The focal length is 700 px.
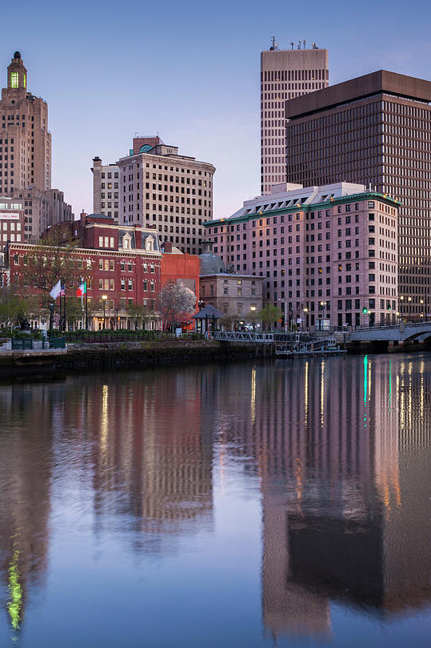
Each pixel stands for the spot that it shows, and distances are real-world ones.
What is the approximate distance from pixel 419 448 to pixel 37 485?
552 inches

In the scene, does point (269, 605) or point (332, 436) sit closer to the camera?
point (269, 605)

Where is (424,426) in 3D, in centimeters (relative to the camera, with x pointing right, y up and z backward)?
(953, -468, -3203)

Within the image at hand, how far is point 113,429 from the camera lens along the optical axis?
30890 millimetres

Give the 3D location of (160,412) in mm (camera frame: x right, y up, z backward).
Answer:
(-2976, -4748, -37600)

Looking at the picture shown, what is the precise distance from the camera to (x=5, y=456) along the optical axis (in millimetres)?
24182

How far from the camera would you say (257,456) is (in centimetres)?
2408

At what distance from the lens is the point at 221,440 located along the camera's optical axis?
90.4ft

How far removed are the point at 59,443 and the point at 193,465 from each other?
6987 mm

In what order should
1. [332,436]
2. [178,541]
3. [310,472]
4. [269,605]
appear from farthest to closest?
[332,436]
[310,472]
[178,541]
[269,605]

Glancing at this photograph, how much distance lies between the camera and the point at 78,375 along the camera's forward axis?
68331 millimetres

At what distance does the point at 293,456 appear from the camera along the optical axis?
79.3 ft

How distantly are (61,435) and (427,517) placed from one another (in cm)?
1701

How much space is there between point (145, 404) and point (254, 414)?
8.25m

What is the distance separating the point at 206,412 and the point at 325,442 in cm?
1133

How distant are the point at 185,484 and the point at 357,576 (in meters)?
7.76

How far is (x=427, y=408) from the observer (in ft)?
130

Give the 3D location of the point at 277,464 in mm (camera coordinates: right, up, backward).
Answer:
(1999, -4550, -22746)

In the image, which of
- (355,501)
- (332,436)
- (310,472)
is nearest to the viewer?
(355,501)

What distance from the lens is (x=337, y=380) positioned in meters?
62.1

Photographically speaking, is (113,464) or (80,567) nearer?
(80,567)

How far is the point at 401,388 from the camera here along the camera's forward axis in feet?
174

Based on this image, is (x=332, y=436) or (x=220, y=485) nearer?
(x=220, y=485)
